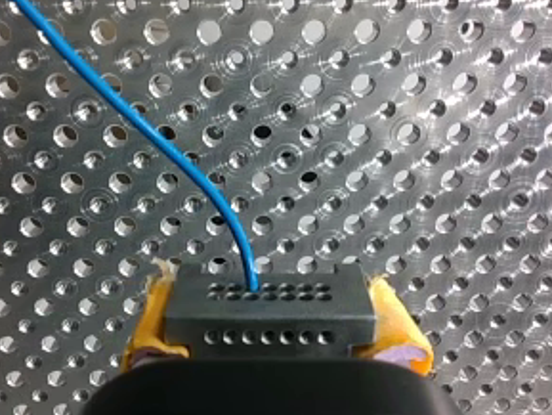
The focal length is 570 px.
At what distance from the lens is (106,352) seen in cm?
27.2

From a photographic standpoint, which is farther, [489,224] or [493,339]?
[493,339]

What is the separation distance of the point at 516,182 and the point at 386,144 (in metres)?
0.059

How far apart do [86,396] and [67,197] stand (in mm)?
108

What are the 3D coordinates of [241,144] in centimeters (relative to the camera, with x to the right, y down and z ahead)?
(-1.4, -2.6, 23.8)

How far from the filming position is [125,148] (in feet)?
0.775

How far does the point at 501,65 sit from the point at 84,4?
162 mm

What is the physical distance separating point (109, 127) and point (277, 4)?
0.082 meters

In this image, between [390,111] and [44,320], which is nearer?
[390,111]

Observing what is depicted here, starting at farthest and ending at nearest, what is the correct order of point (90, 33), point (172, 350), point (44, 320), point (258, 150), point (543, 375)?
point (543, 375)
point (44, 320)
point (258, 150)
point (90, 33)
point (172, 350)

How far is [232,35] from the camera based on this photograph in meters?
0.222

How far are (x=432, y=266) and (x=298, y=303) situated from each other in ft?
0.517

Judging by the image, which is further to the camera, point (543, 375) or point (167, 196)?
point (543, 375)

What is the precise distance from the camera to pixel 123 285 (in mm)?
259

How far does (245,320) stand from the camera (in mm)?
116

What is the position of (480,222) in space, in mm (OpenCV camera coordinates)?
(90, 7, 256)

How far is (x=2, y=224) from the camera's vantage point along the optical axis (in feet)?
0.807

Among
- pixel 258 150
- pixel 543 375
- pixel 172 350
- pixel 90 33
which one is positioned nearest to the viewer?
pixel 172 350

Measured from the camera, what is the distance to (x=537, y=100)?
9.32 inches

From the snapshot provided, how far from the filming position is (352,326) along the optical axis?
4.55 inches

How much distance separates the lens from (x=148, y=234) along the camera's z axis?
251 mm

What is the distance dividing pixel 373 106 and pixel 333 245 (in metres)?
0.064

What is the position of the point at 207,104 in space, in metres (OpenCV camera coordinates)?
(-0.028, -0.041, 0.231)
